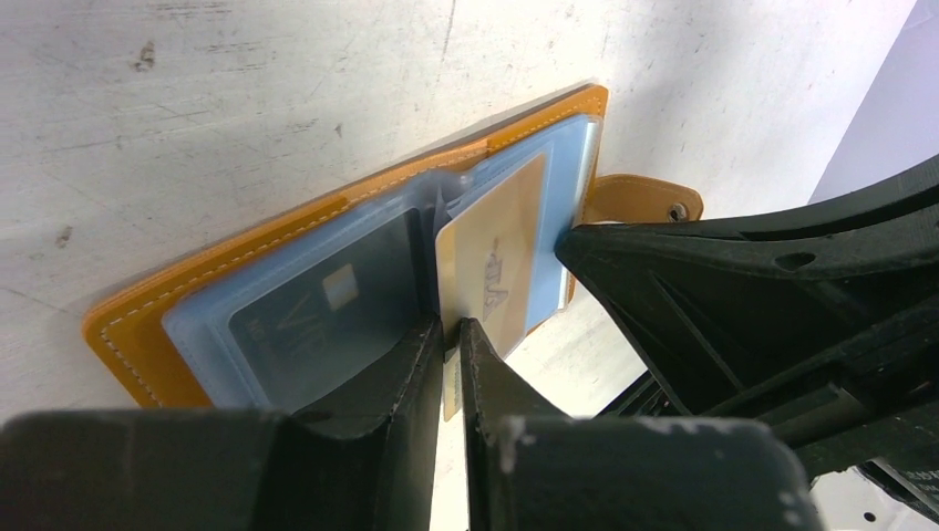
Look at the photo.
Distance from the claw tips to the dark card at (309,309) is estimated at 0.047 metres.
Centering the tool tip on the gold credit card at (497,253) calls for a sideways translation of 0.015 metres to the right.
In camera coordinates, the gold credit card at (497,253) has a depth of 0.154 metres.
